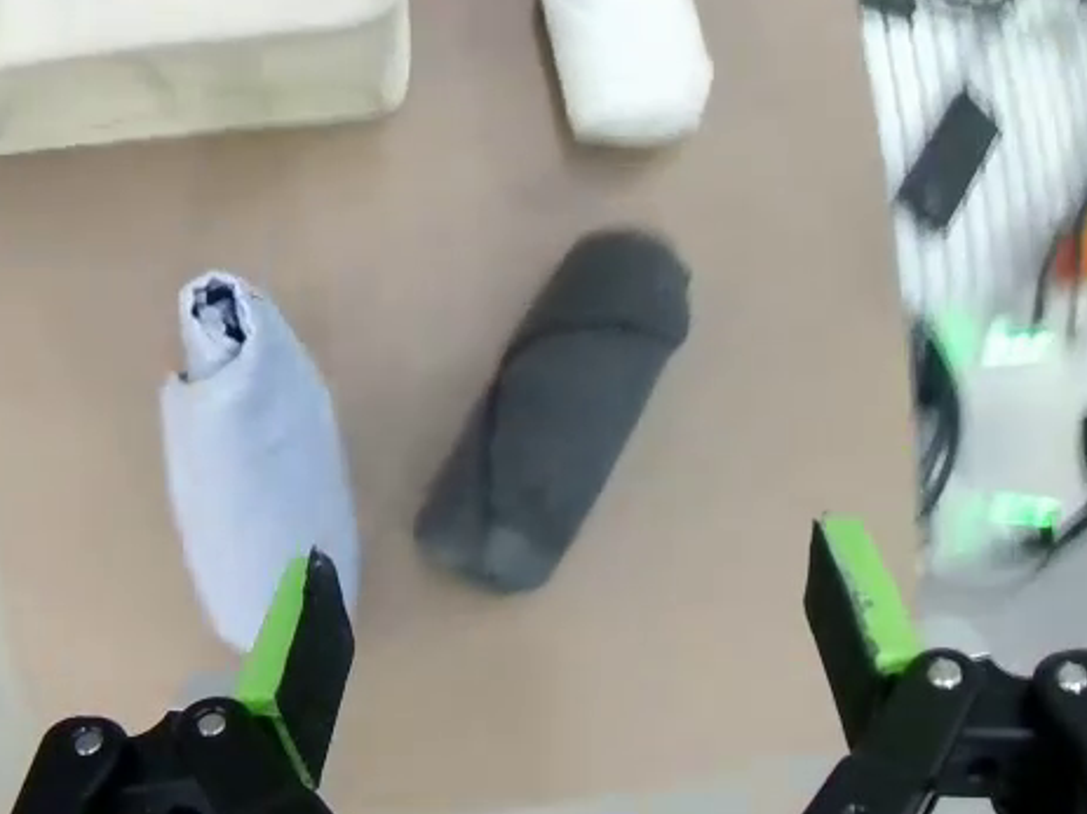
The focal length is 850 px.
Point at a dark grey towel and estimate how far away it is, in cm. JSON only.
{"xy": [531, 458], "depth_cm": 41.8}
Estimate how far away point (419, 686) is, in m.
0.478
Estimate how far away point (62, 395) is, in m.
0.463
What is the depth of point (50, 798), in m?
0.081
